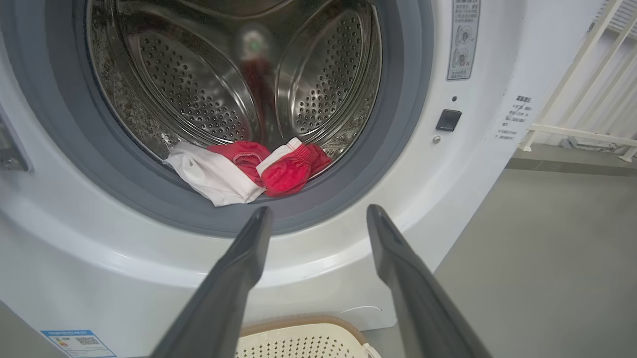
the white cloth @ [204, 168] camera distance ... 327 mm
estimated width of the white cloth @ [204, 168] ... 58 mm
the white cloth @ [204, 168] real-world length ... 126 mm
